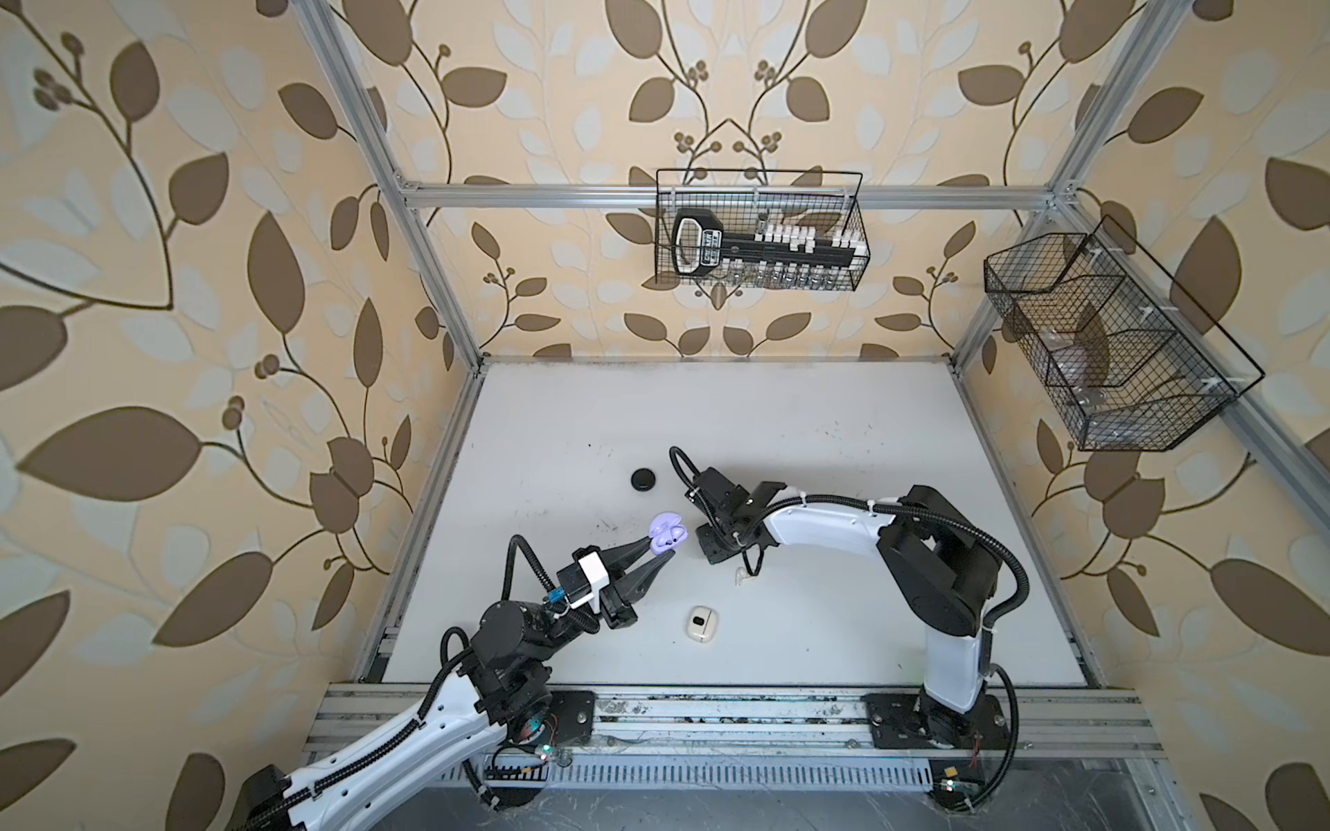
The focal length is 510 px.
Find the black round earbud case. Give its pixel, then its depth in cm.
(643, 479), 101.0 cm
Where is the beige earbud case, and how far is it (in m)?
(702, 624), 0.819 m
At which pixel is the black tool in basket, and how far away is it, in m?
(699, 246), 0.853 m
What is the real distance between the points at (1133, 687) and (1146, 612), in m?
0.122
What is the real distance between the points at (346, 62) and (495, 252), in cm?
35.9
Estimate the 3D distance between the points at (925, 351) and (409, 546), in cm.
121.7
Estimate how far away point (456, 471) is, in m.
1.044
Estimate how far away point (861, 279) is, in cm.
88.1
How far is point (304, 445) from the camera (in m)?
0.729
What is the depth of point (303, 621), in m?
0.726
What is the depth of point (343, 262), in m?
0.819
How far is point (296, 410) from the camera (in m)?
0.716
